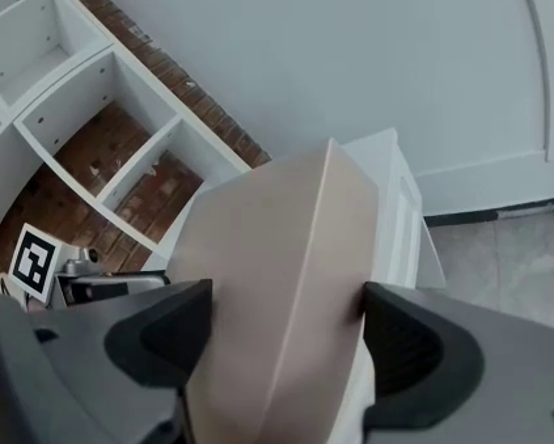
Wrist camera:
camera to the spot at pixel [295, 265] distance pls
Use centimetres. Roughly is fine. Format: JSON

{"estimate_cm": 8}

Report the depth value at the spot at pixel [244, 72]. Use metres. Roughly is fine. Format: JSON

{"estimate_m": 0.57}

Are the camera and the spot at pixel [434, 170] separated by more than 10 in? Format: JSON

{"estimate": true}

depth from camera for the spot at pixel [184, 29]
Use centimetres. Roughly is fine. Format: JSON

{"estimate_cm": 47}

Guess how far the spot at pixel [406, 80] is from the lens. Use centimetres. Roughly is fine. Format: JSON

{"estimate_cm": 39}

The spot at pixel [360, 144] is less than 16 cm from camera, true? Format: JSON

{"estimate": false}

